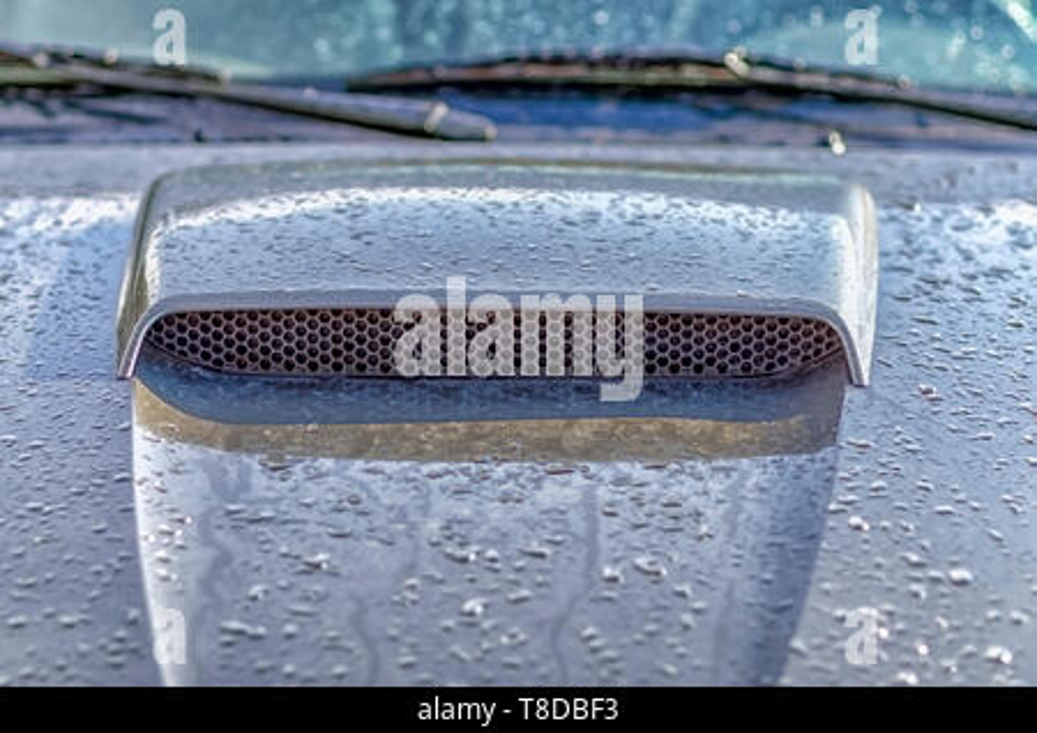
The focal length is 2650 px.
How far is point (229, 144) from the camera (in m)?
2.404
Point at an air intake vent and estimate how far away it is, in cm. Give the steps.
Location: (381, 337)
Opposite edges: (146, 337), (837, 344)
Span in pixels = √((837 − 146)² + (344 − 337)²) = 691 px
True span ≈ 50.2 cm
Distance = focal length × true span ÷ span in pixels = 2650 × 50.2 ÷ 691 = 192.5 cm
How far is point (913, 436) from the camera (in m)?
1.810
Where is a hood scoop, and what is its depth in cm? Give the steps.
Location: (498, 270)
Opposite edges: (125, 277), (872, 270)
Span in pixels = √((872 − 125)² + (277 − 270)²) = 747 px
True span ≈ 54.8 cm
Distance = focal length × true span ÷ span in pixels = 2650 × 54.8 ÷ 747 = 194.4 cm
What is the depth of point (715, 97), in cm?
247.4
